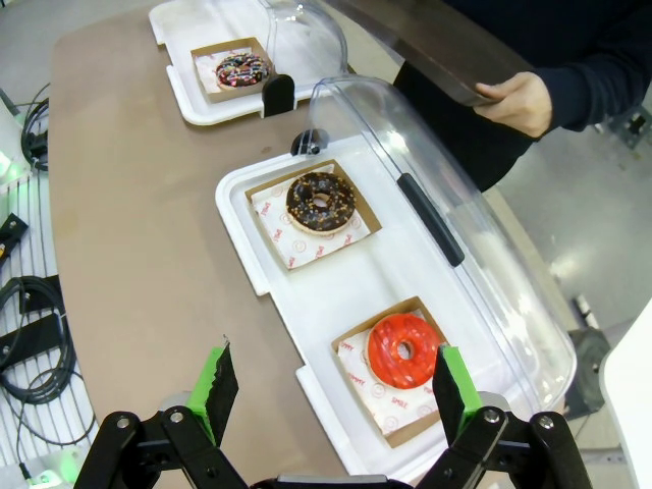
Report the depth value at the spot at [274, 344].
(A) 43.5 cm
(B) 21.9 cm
(A) 43.5 cm

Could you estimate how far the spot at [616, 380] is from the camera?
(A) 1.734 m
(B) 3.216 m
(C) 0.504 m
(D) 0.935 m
(C) 0.504 m

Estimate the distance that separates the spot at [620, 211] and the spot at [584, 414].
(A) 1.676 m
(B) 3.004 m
(A) 1.676 m

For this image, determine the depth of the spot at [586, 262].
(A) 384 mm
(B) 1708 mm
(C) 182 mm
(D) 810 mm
(B) 1708 mm

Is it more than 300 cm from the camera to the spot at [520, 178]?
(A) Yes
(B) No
(B) No

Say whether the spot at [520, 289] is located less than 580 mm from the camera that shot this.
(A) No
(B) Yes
(B) Yes

